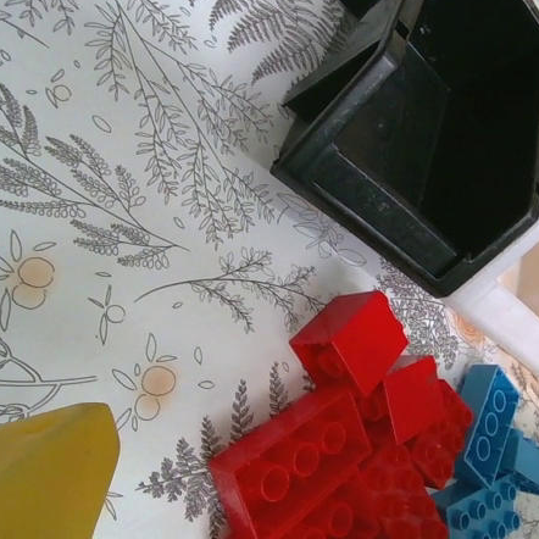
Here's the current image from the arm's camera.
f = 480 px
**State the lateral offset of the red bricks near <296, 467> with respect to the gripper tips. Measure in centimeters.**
Left by 2.0 cm

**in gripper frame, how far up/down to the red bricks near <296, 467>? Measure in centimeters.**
Down by 9.0 cm

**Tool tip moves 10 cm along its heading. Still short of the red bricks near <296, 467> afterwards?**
No

